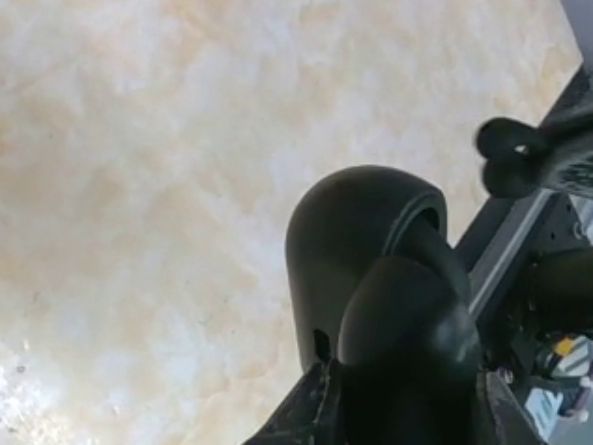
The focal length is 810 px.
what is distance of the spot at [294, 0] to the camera about 45.9 centimeters
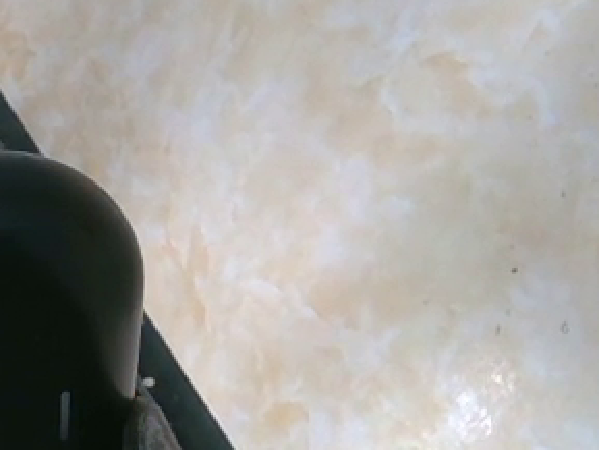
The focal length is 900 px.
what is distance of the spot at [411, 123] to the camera about 37.0 centimeters
